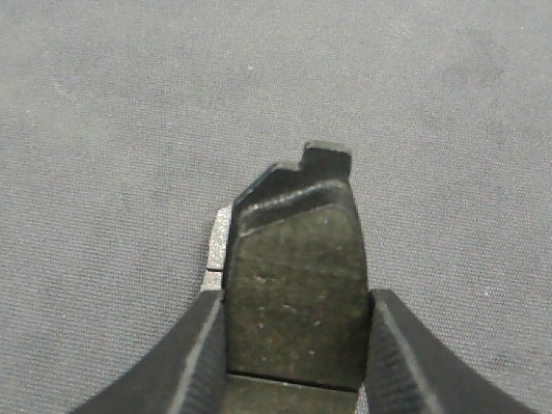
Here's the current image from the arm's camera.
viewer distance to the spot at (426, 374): 3.2 inches
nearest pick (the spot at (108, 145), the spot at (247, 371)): The spot at (247, 371)
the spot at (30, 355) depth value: 11.7 inches
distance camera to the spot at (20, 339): 11.9 inches
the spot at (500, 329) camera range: 11.3 inches
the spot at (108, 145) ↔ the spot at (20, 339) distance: 5.4 inches
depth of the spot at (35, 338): 11.9 inches
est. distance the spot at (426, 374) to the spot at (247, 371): 2.0 inches
